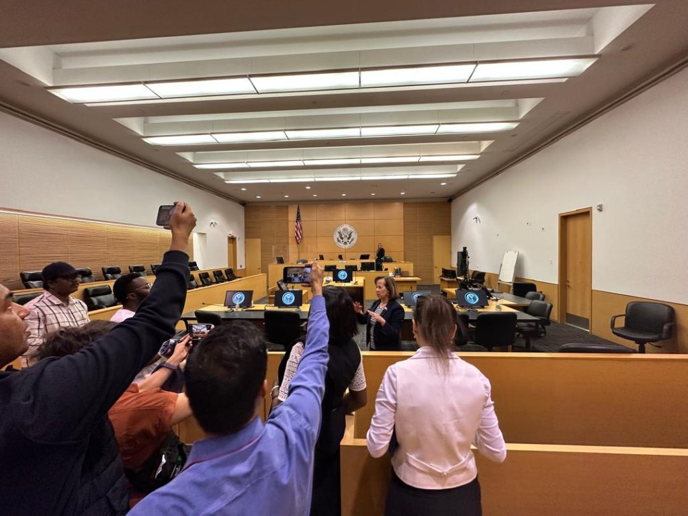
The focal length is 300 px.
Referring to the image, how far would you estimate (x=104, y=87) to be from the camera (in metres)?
4.33

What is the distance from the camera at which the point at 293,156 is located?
7977mm

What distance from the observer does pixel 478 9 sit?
2.97 metres

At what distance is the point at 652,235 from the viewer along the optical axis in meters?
4.33

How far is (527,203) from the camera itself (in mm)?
7781

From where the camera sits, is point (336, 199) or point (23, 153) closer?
point (23, 153)

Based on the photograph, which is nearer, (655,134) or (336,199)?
(655,134)

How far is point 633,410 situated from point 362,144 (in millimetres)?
5964

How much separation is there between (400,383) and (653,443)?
9.09ft

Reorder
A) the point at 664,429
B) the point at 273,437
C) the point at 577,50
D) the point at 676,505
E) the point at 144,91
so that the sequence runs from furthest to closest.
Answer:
1. the point at 144,91
2. the point at 577,50
3. the point at 664,429
4. the point at 676,505
5. the point at 273,437

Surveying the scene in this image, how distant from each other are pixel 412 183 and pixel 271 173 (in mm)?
5106

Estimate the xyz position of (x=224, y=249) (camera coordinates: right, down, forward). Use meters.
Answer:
(-5.14, -0.36, 12.76)

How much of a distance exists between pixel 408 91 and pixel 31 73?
519 cm

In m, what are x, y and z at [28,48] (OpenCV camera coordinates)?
(-4.15, -2.75, 3.89)

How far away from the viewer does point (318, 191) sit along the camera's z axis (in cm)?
1220

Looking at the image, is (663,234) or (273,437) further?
(663,234)

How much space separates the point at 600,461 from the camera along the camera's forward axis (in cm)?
147

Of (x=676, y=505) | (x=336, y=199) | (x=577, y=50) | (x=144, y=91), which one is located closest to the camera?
(x=676, y=505)

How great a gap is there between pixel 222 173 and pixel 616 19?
9.59 m

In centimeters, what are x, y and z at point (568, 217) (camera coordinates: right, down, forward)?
(484, -88, 638)

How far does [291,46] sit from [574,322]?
736 cm

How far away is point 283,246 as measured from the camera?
1489 cm

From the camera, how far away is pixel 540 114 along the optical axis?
5449mm
